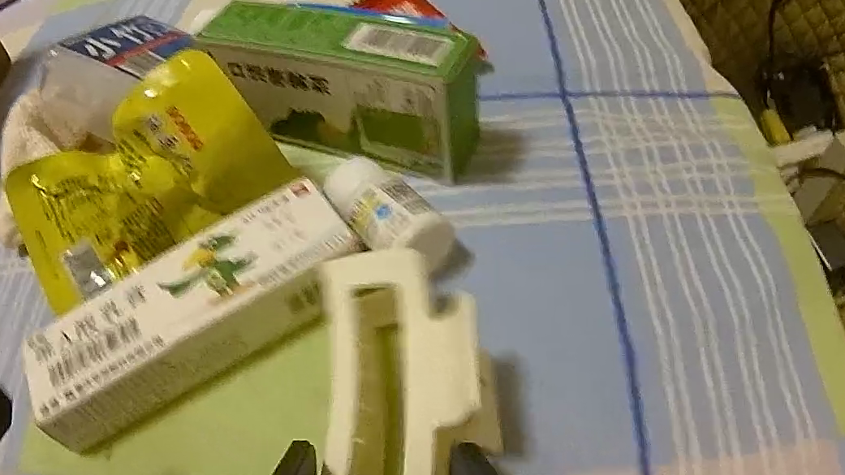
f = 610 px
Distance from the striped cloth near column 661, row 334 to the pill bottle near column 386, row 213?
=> The distance is about 0.104 m.
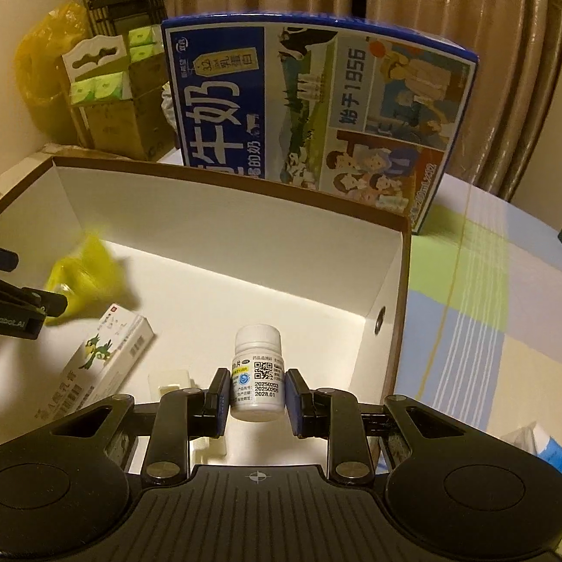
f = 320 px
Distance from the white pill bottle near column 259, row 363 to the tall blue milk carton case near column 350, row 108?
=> The distance is about 0.246 m.
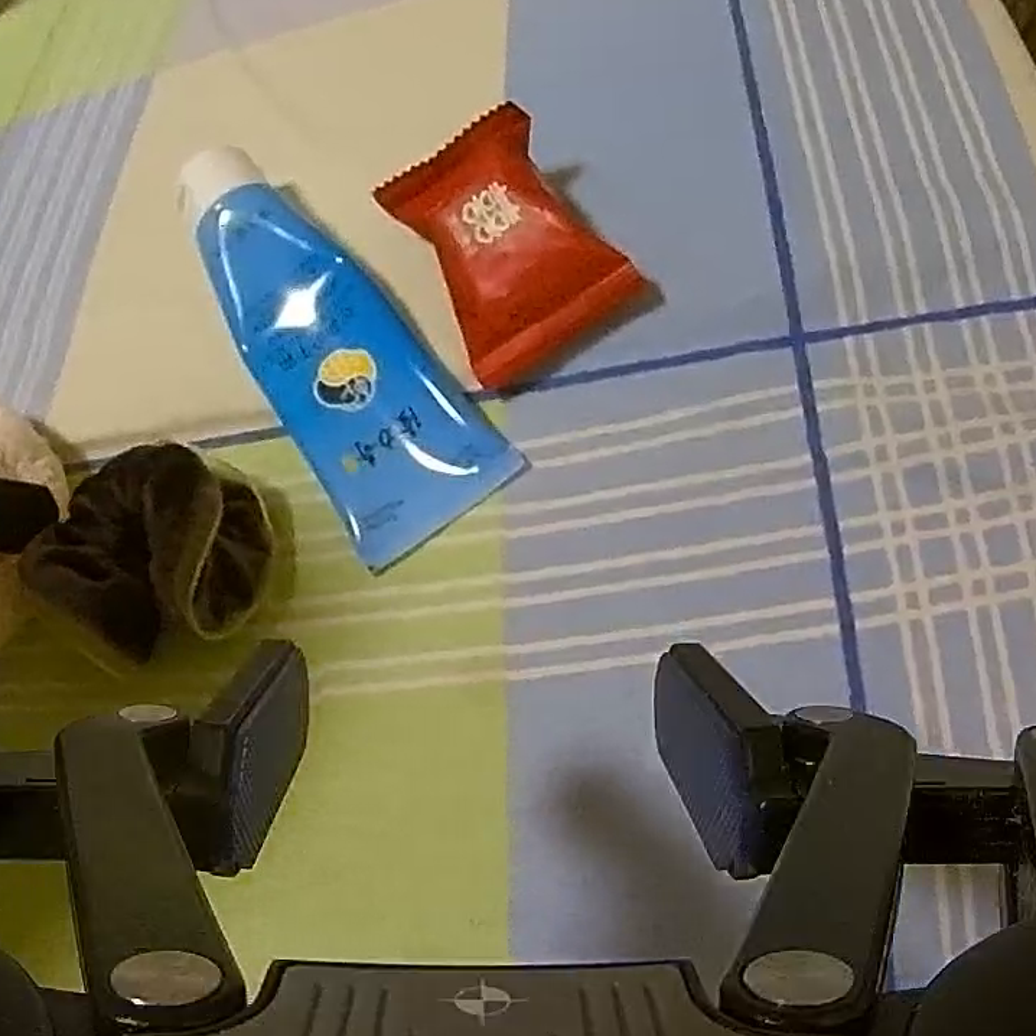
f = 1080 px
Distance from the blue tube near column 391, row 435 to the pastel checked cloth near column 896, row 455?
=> The distance is about 0.126 m.
